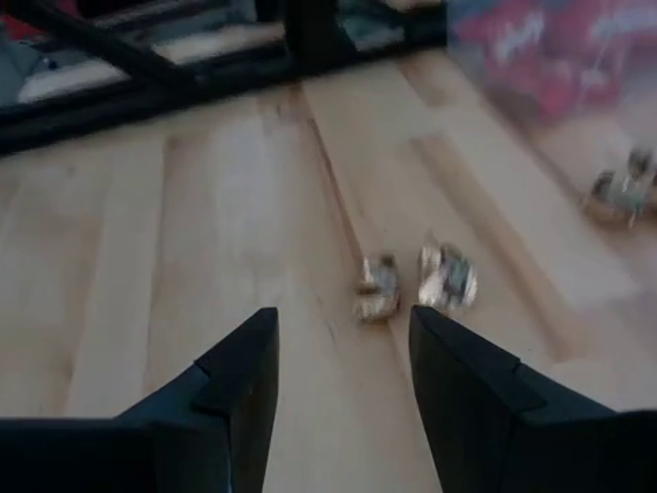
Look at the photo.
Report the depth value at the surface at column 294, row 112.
40.6 centimetres
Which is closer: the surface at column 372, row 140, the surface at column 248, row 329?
the surface at column 248, row 329
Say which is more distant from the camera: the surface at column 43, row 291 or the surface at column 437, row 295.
the surface at column 43, row 291
